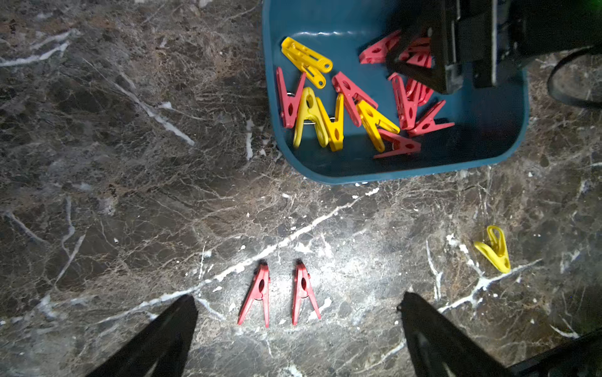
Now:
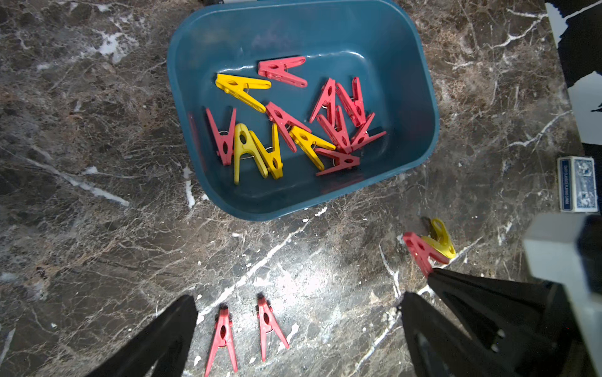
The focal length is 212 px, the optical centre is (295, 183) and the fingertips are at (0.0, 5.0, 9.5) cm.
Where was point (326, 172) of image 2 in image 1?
[383, 156]
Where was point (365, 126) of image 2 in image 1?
[433, 113]
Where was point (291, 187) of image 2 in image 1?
[347, 161]
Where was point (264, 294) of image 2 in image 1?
[303, 261]
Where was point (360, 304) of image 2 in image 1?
[396, 296]
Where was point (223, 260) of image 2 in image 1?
[270, 217]
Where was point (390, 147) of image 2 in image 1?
[457, 141]
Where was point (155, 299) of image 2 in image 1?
[203, 239]
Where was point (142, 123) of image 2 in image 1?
[217, 69]
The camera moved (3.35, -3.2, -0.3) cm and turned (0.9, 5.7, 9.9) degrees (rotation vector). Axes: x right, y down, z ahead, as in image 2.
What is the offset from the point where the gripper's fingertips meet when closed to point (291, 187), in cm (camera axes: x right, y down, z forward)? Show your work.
Same point in image 1: (347, 161)
Lens distortion: small
Corrected for the turn = (347, 161) rotated by (-0.9, -5.7, -9.9) degrees = (321, 158)
Disparity in x = 321 - 291 = 30 px
Pixels from centre = 321 - 295 = 26 px
Depth = (focal length × move right - pixels from centre × move ahead) / disparity = (212 × 3.35 - 26 × (-0.3)) / 30 = (710.2 - (-7.8)) / 30 = 718 / 30 = 23.9 cm
Right of the camera = (x - centre x) × depth / focal length = (291 - 295) × 23.9 / 212 = -0.5 cm
Down from the camera = (y - centre y) × depth / focal length = (187 - 183) × 23.9 / 212 = 0.5 cm
Offset = (right, down, depth) - fingertips = (-0.5, 0.5, 23.9) - (0.0, 5.0, 9.5) = (-0.5, -4.5, 14.4) cm
Between the fingers? no
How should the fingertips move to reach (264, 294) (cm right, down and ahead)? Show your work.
Same point in image 1: (303, 261)
Lens distortion: small
Corrected for the turn = (303, 261) rotated by (-0.9, -5.7, -9.9) degrees = (296, 264)
Disparity in x = 296 - 264 = 32 px
Pixels from centre = 296 - 295 = 1 px
Depth = (focal length × move right - pixels from centre × move ahead) / disparity = (212 × 3.35 - 1 × (-0.3)) / 32 = (710.2 - (-0.3)) / 32 = 710.5 / 32 = 22.2 cm
Right of the camera ≈ -3.3 cm
Down from the camera ≈ 11.0 cm
Offset = (right, down, depth) - fingertips = (-3.3, 11.0, 22.2) - (0.0, 5.0, 9.5) = (-3.3, 6.0, 12.7) cm
Between the fingers? no
